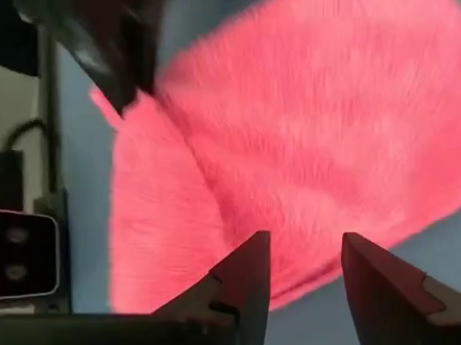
Robot, how far forward along the gripper's axis is the cloth at (348, 113) from your fingertips in cm? Answer in JSON. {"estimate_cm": 7.1}
What's the lateral misalignment of the cloth at (348, 113) relative to the jaws in cm? Answer in JSON. Use signs: + is right. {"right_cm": 2.7}
Which vertical way does the arm shift, in its camera's picture, to aim straight at the cloth at (348, 113)? Answer in JSON. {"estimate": "up"}
